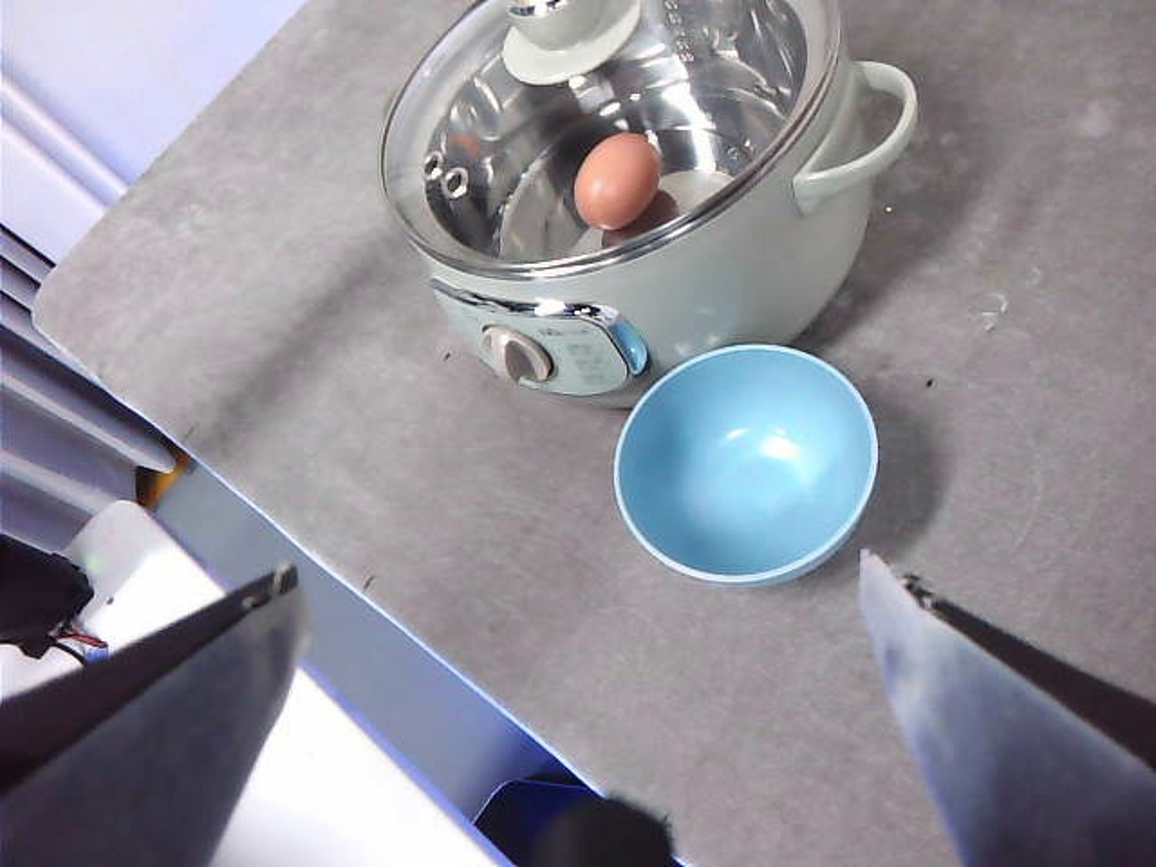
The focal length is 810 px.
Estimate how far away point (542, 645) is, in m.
0.42
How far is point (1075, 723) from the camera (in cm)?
8.7
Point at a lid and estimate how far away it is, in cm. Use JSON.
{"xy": [716, 80], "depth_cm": 45.1}
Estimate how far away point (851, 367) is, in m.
0.43
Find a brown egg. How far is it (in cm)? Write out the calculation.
Pixel: (616, 181)
Endpoints: (617, 134), (617, 228)
Size in the image = 228 - 134 = 94 px
Physical size ≈ 5.0 cm
Distance from the camera = focal length × physical size / size in the image = 810 × 5.0 / 94 = 43.1 cm
